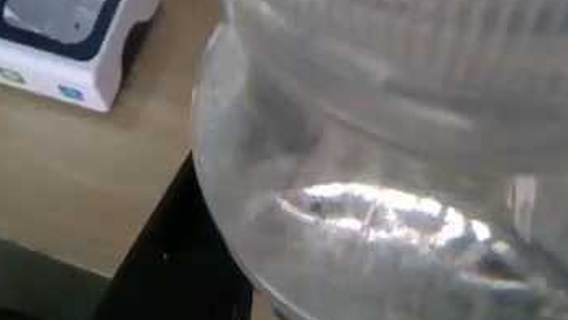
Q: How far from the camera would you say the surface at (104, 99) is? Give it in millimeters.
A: 402
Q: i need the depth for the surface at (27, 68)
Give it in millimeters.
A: 390
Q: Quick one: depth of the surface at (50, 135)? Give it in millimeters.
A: 425
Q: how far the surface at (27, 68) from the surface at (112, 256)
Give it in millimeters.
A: 146
